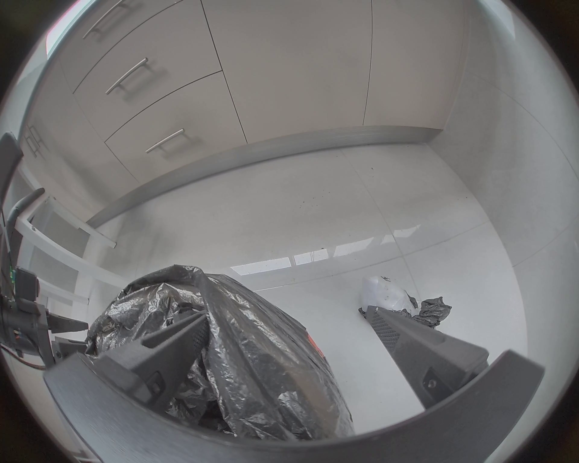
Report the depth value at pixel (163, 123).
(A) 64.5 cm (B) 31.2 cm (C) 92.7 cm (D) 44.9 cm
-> B
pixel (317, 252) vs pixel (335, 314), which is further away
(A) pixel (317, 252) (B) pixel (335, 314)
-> A
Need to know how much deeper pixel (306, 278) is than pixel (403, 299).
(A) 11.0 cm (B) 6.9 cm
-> A
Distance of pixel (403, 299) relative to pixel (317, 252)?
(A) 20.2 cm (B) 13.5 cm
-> A
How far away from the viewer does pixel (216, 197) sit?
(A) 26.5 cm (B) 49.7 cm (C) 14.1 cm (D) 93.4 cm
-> B
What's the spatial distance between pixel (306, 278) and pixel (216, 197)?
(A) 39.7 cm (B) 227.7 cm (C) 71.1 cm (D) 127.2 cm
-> A
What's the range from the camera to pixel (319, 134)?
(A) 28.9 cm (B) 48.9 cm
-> B
